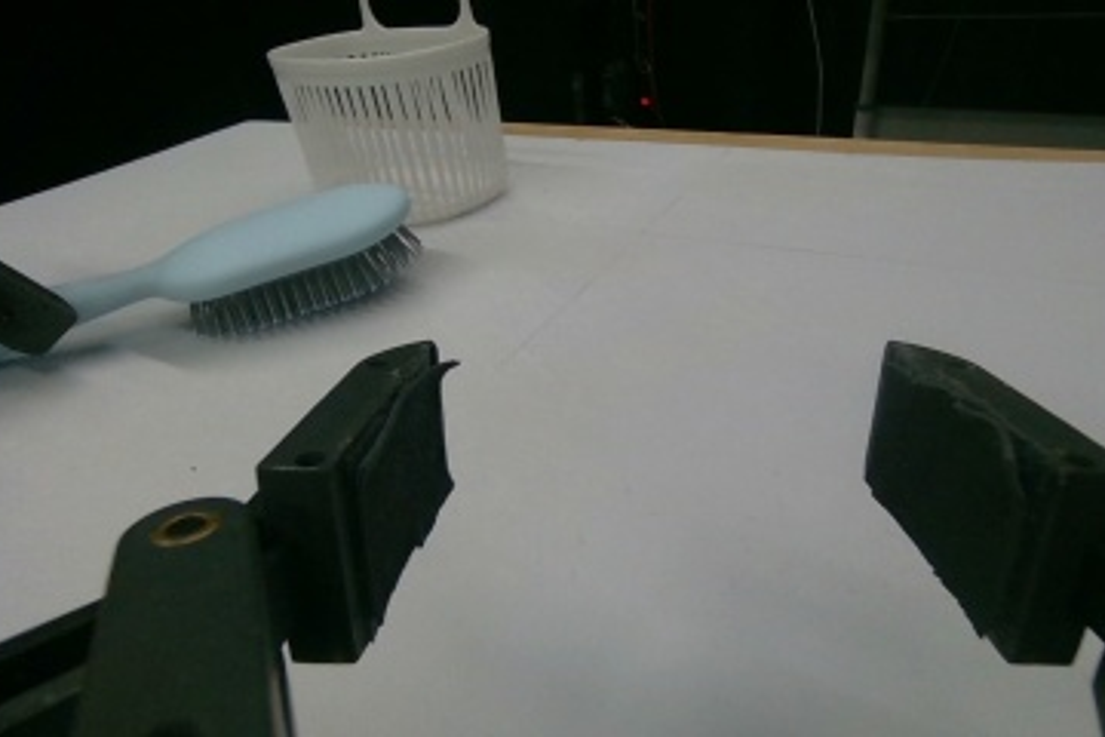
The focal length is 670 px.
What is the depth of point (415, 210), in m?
0.384
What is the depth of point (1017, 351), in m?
0.239
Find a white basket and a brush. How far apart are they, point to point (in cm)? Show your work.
White basket: at (385, 87), depth: about 33.9 cm
Brush: at (296, 262), depth: about 30.2 cm
Difference across the image: about 10.0 cm
Depth difference = 33.9 - 30.2 = 3.7 cm
Total distance = sqrt(difference across the image^2 + depth difference^2) = sqrt(10.0^2 + 3.7^2) = 10.7 cm
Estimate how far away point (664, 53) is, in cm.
190.3
